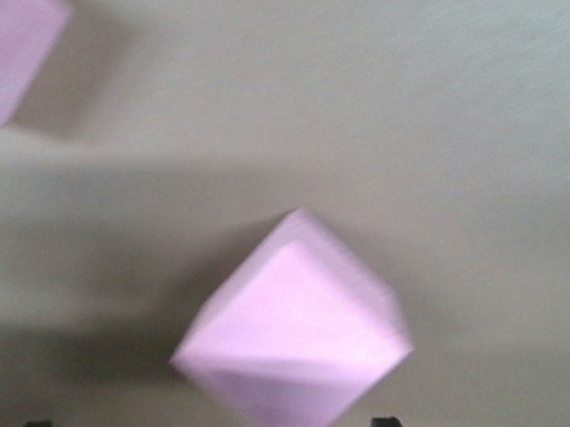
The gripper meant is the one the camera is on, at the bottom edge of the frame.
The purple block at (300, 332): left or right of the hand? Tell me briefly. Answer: Right, that's it.
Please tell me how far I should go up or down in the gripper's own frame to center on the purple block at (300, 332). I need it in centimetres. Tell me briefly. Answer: Looks like 2.1 cm up.
